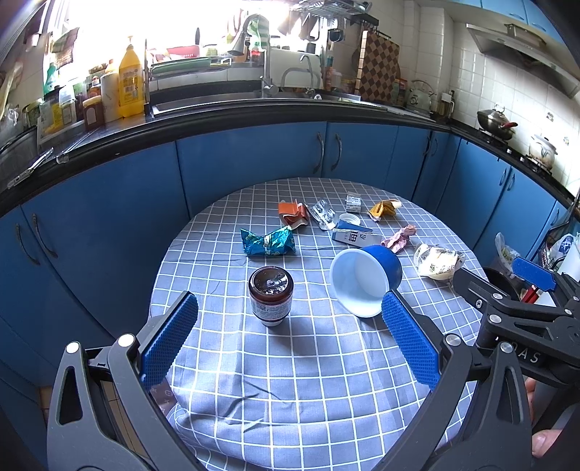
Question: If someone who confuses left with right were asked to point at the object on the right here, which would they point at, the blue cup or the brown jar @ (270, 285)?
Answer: The brown jar.

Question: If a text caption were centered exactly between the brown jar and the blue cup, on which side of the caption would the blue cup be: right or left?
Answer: Right.

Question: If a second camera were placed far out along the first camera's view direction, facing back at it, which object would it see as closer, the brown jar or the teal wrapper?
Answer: The teal wrapper.

